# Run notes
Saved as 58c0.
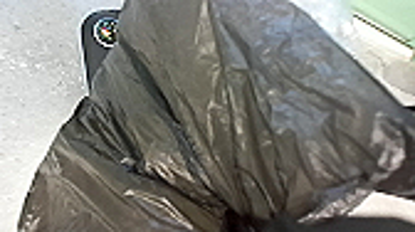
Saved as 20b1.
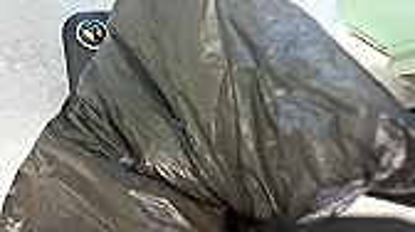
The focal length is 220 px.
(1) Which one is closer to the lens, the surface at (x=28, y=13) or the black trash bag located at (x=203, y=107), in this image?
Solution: black trash bag located at (x=203, y=107)
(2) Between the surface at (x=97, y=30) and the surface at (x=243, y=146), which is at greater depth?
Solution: surface at (x=97, y=30)
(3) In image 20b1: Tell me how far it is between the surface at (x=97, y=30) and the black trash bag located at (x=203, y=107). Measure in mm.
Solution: 436
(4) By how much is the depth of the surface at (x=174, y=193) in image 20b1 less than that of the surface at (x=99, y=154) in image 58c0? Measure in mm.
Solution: 24
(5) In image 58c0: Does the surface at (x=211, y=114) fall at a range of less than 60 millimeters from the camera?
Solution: no
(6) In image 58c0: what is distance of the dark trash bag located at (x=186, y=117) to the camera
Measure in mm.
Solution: 138
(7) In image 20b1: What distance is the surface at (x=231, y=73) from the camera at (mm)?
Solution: 128
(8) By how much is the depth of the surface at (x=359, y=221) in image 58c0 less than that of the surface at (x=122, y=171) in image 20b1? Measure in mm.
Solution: 55
